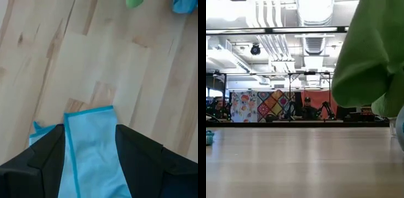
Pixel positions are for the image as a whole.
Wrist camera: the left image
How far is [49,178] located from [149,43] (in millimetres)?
355

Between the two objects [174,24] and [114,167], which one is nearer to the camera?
[114,167]

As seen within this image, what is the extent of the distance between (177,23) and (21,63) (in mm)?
320

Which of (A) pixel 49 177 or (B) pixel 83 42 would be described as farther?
(B) pixel 83 42

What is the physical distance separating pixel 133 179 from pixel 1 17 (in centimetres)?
39.3

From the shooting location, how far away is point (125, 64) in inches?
14.32

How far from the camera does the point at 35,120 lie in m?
0.343

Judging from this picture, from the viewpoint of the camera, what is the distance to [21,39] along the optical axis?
0.344 meters

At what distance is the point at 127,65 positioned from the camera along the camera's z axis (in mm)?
364

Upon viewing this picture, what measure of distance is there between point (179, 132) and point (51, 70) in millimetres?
280

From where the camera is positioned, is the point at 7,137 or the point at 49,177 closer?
the point at 49,177

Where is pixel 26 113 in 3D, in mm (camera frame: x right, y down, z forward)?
(-145, 29, 342)

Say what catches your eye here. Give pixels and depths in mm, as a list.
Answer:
- blue towel (89, 159): 339 mm

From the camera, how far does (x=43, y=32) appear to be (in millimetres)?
349

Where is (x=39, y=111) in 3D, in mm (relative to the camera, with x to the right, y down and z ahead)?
(-120, 25, 345)

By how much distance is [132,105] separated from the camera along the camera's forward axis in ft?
1.191

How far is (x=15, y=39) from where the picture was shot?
13.51 inches

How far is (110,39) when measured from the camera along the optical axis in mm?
362
